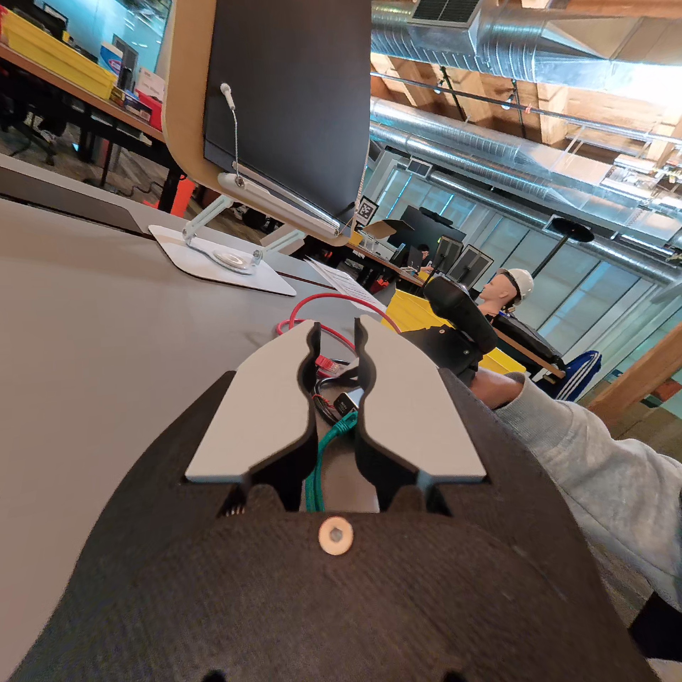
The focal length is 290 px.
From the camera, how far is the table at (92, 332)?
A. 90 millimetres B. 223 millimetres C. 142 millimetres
B. 223 millimetres
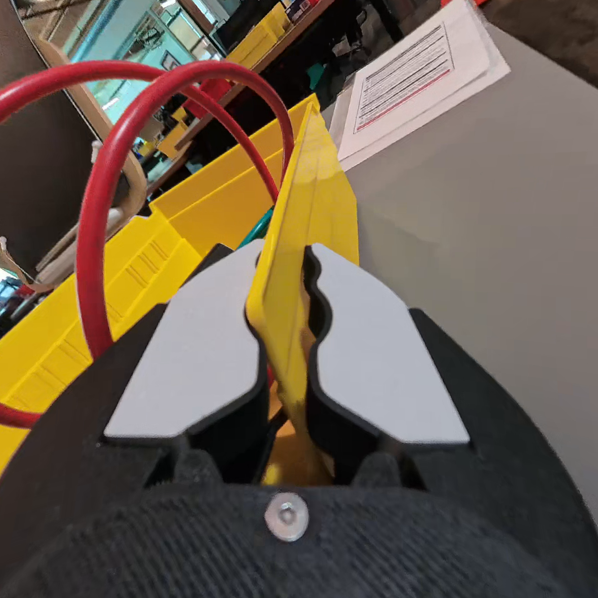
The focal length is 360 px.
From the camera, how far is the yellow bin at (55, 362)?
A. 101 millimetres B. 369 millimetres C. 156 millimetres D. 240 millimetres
D. 240 millimetres
